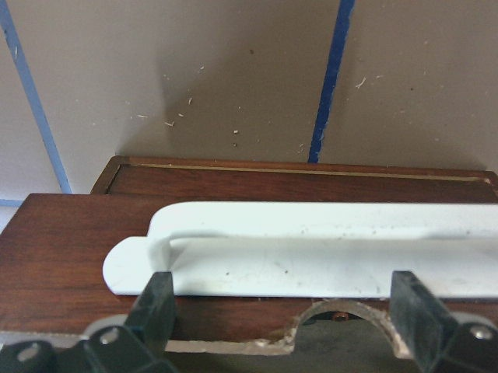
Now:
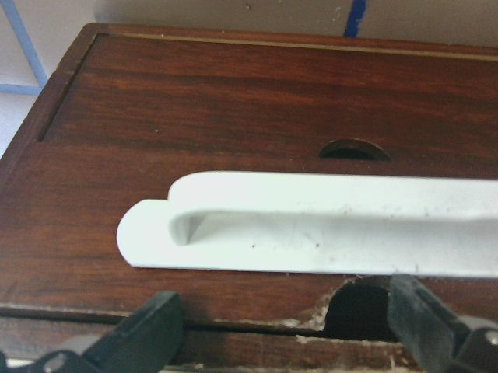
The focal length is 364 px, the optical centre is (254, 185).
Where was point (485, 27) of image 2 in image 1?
[411, 155]
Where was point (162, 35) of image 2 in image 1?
[170, 165]
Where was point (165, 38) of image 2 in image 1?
[172, 167]
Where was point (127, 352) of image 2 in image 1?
on the gripper
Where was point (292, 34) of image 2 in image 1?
[268, 162]
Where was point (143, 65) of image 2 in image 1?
[155, 189]
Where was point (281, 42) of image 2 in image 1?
[259, 168]
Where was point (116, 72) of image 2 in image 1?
[135, 195]
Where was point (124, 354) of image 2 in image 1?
on the gripper
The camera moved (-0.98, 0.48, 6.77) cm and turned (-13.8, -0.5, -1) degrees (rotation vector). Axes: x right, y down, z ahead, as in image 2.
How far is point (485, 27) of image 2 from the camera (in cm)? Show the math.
In image 1: (411, 155)
Lens distortion: small
Corrected for the turn = (411, 155) rotated by (13.8, 0.5, 1) degrees = (424, 66)
Parallax in x = 424 - 485 = -61 px
Pixels from centre = 424 - 254 = 170 px
Depth = (focal length × move right - pixels from centre × move ahead) / parallax = (364 × (-0.98) - 170 × 6.77) / (-61) = (-356.72 - 1150.9) / (-61) = -1507.62 / (-61) = 24.7 cm
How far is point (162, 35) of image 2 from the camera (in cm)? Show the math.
In image 1: (170, 165)
Lens distortion: small
Corrected for the turn = (170, 165) rotated by (13.8, 0.5, 1) degrees = (171, 73)
Parallax in y = 73 - 35 = 38 px
Pixels from centre = 73 - 185 = -112 px
Depth = (focal length × move down - pixels from centre × move ahead) / parallax = (364 × 0.48 - (-112) × 6.77) / 38 = (174.72 - (-758.24)) / 38 = 932.96 / 38 = 24.6 cm
